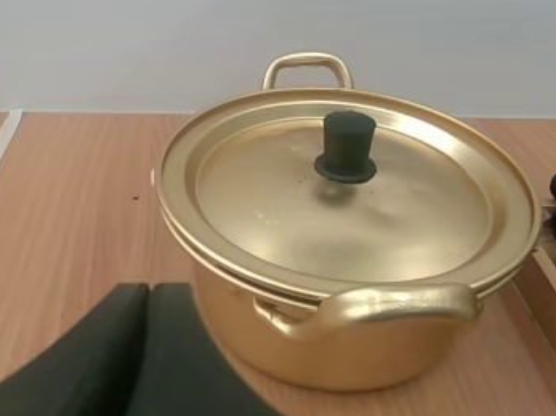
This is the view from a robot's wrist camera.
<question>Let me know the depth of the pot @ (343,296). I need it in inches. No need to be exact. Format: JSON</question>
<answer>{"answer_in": 8}</answer>
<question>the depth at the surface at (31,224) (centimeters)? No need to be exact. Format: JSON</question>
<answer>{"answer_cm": 36}</answer>
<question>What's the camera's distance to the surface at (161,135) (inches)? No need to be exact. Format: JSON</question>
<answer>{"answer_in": 18}</answer>
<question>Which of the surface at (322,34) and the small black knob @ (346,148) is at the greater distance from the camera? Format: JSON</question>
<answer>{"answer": "surface at (322,34)"}</answer>
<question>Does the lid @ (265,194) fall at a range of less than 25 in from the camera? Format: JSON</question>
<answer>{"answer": true}</answer>
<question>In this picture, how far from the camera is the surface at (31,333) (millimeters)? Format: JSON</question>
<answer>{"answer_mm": 293}</answer>
